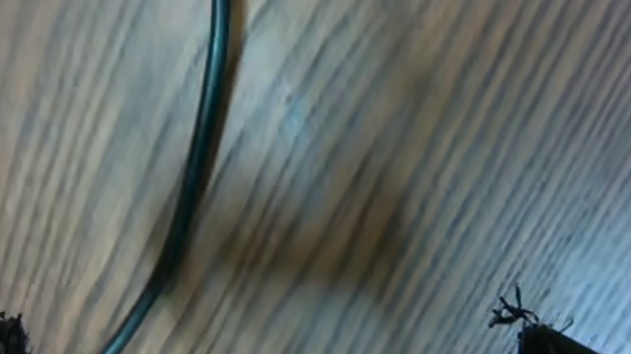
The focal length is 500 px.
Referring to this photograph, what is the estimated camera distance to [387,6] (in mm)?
127

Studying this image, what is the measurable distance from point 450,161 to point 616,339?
0.207ft

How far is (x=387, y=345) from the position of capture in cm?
14.3

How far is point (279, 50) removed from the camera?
0.432 ft

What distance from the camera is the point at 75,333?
0.153 m

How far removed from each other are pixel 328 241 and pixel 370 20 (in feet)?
0.196

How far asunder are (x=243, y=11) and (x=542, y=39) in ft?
0.246

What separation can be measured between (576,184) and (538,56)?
34 millimetres

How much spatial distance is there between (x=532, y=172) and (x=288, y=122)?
0.064 m

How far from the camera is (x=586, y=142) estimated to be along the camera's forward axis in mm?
129

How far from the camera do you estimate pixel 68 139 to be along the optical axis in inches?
5.58

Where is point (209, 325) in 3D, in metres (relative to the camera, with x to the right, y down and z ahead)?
(-0.032, 0.044, 0.148)

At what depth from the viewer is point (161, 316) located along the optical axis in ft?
0.488

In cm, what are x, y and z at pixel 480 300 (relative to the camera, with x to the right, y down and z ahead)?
(4.4, 3.3, 13.9)

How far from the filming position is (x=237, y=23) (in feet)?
0.431

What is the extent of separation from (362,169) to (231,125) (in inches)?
1.48

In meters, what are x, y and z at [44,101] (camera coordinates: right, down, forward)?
(-0.080, -0.022, 0.140)

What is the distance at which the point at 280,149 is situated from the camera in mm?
136

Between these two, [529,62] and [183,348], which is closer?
[529,62]
